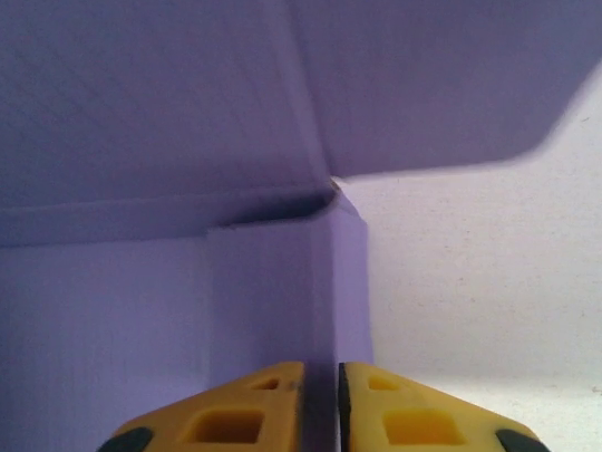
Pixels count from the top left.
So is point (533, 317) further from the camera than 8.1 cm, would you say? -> Yes
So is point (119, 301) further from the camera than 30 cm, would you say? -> No
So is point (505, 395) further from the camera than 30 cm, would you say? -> No
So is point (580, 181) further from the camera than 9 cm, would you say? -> Yes
